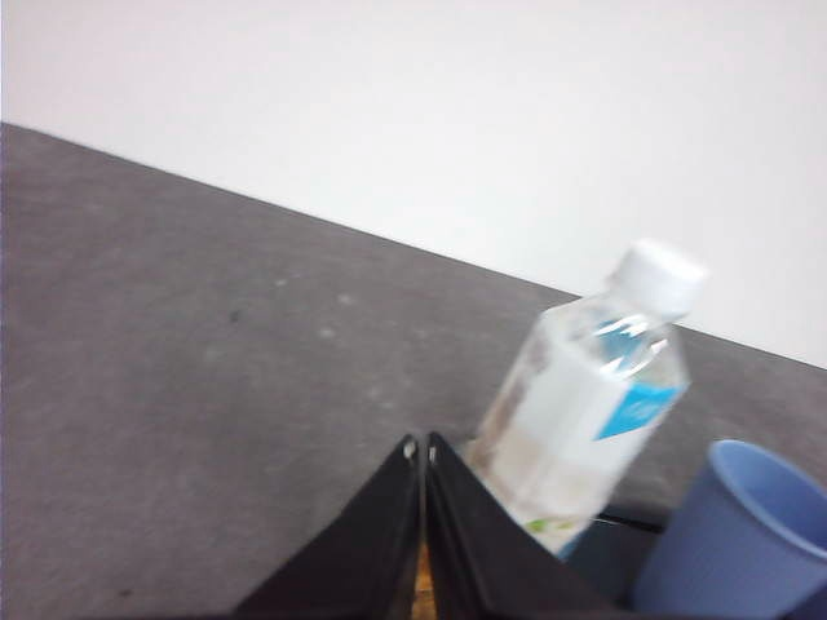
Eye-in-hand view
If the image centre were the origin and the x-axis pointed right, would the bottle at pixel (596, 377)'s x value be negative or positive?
Positive

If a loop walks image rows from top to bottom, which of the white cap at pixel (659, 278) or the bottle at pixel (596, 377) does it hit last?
The bottle

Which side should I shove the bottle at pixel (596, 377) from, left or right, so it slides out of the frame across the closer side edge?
Left

